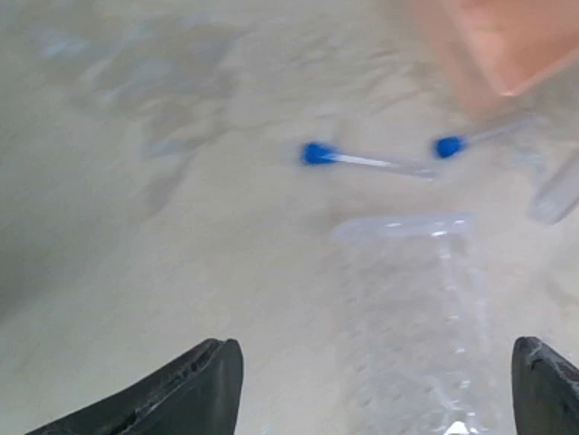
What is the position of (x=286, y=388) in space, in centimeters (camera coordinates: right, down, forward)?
(0.0, 9.0, 33.8)

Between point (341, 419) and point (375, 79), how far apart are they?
20.4cm

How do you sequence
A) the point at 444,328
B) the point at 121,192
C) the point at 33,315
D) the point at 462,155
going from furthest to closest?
the point at 462,155, the point at 444,328, the point at 121,192, the point at 33,315

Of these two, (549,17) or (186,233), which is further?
(549,17)

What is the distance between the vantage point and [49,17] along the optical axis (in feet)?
1.17

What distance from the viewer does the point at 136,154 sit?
1.146ft

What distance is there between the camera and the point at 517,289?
38.9 cm

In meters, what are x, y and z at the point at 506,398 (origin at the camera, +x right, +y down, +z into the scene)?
(0.132, 0.110, 0.369)

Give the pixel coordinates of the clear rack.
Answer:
(420,328)

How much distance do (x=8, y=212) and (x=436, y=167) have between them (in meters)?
0.23

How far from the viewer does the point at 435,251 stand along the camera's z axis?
1.248 ft

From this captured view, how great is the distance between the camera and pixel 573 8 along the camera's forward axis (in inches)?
14.55

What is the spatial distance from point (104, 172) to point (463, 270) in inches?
8.20

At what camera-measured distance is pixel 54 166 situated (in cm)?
33.8

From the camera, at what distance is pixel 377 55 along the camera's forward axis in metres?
0.40

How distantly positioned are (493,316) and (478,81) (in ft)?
0.48

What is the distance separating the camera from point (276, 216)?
1.181 ft

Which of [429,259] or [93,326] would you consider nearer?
[93,326]
